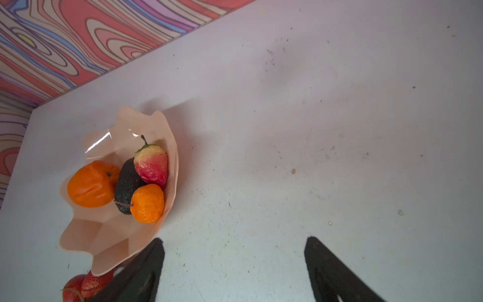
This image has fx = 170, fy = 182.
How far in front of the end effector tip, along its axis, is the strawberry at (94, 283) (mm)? Estimated 76 mm.
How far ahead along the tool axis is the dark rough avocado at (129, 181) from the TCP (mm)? About 176 mm along the axis.
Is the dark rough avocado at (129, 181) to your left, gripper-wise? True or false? true
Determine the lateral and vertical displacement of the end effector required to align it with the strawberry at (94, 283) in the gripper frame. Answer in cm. Aligning the claw with the strawberry at (94, 283) in gripper coordinates takes 19.5 cm to the left and 18.1 cm down.
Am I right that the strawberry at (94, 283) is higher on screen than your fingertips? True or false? False.
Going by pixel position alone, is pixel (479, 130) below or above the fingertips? Pixel (479, 130) appears above the fingertips in the picture.
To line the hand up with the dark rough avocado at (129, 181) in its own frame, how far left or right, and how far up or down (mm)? Go 171 mm to the left and 87 mm down.
